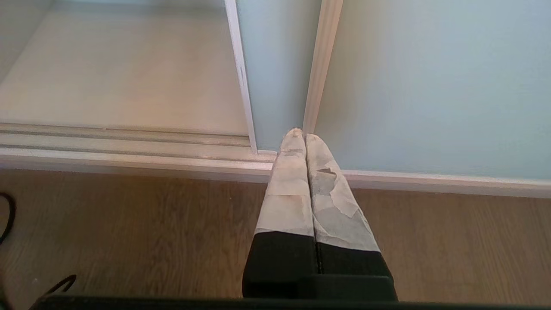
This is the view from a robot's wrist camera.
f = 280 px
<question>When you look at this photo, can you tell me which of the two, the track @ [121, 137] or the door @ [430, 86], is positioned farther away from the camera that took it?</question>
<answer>The track.</answer>
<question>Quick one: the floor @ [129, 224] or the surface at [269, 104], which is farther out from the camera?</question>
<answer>The floor @ [129, 224].</answer>
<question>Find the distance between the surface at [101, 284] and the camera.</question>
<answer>~645 mm.</answer>
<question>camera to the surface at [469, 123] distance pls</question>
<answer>~479 mm.</answer>
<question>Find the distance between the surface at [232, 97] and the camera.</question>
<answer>~787 mm.</answer>
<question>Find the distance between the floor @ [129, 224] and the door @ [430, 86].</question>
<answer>~731 mm.</answer>
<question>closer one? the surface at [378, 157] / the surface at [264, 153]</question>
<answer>The surface at [378, 157].</answer>
